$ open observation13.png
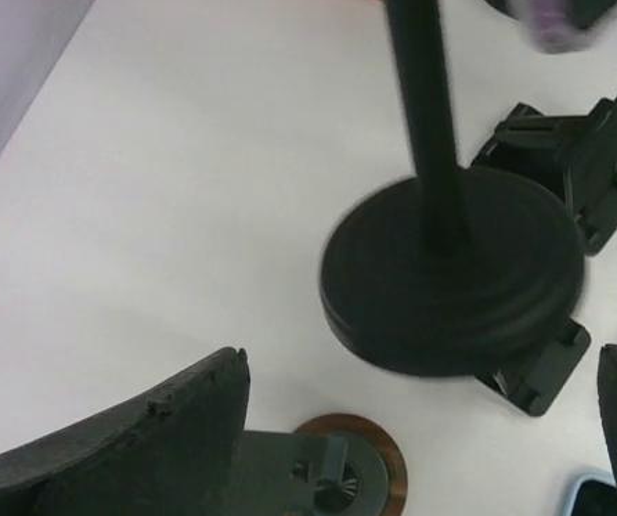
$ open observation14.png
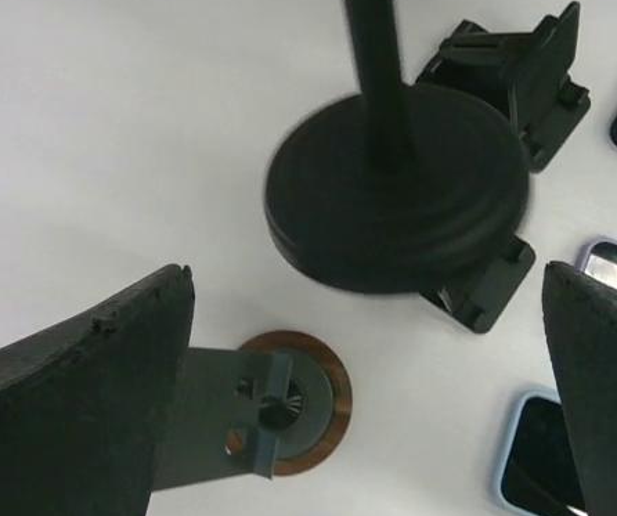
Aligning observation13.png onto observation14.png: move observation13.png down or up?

up

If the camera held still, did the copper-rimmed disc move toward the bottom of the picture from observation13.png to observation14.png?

no

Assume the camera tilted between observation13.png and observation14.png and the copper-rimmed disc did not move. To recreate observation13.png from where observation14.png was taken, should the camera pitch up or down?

up

